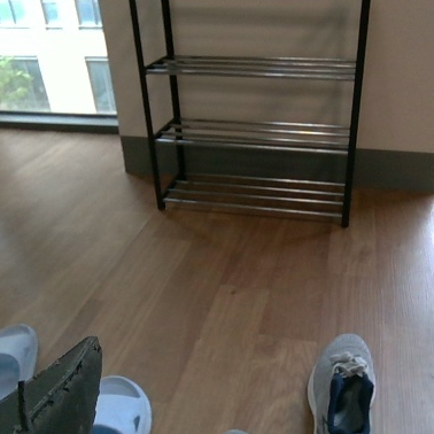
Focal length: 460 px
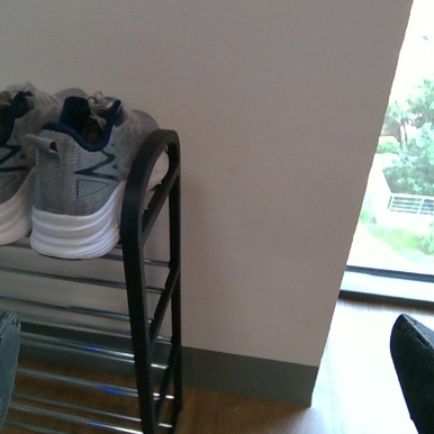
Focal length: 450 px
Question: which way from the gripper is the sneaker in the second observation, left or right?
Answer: Left.

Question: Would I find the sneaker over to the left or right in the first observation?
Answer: Right.

